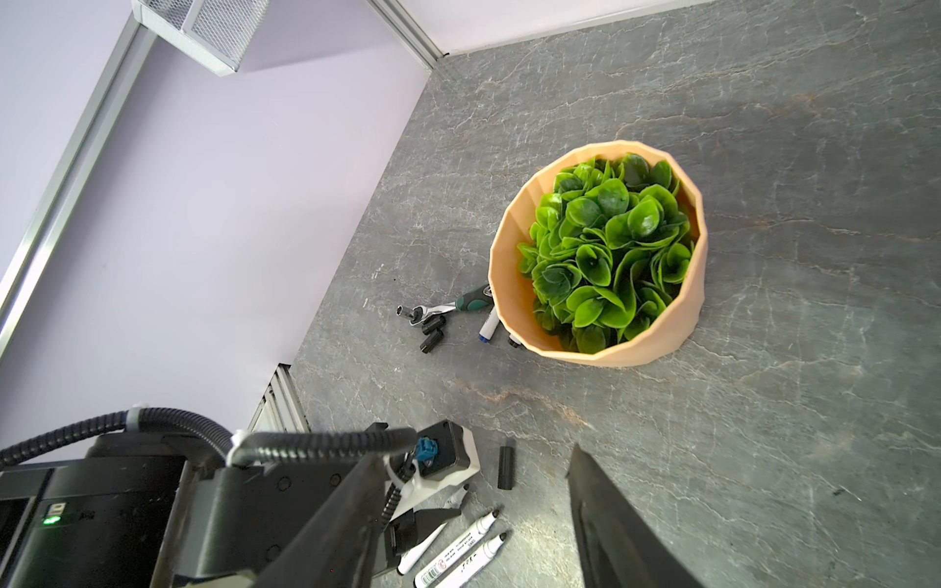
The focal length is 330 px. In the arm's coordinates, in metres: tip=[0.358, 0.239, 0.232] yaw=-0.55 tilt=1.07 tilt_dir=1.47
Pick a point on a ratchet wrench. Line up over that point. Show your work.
Ratchet wrench: pixel (478, 299)
Going straight down, the gripper lands at: (656, 456)
Offset right in the picture ≈ -0.154 m
Offset up in the picture ≈ 0.158 m
Picture right, in the arm's axes = (cos(yaw), sin(yaw)) = (cos(-0.55), sin(-0.55)) = (0.853, -0.523)
Picture up, in the arm's axes = (-sin(yaw), cos(yaw)) = (0.523, 0.853)
Move = offset right × picture right + offset up × picture up = -0.154 × (0.853, -0.523) + 0.158 × (0.523, 0.853) = (-0.049, 0.215) m
New position = tip + move = (0.358, 0.239) + (-0.049, 0.215) = (0.309, 0.454) m
Length of the move = √((-0.049)² + 0.215²) = 0.221 m
Lined up already (within 0.02 m)? 0.221 ≥ 0.02, so no
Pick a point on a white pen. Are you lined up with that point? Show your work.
White pen: pixel (465, 542)
Going straight down, the gripper lands at: (656, 456)
Offset right in the picture ≈ -0.180 m
Offset up in the picture ≈ -0.068 m
Picture right, in the arm's axes = (cos(yaw), sin(yaw)) = (cos(-0.55), sin(-0.55)) = (0.853, -0.523)
Picture up, in the arm's axes = (-sin(yaw), cos(yaw)) = (0.523, 0.853)
Move = offset right × picture right + offset up × picture up = -0.180 × (0.853, -0.523) + (-0.068) × (0.523, 0.853) = (-0.189, 0.036) m
New position = tip + move = (0.358, 0.239) + (-0.189, 0.036) = (0.169, 0.275) m
Length of the move = √((-0.189)² + 0.036²) = 0.192 m
Lined up (within 0.02 m)? 0.192 ≥ 0.02, so no
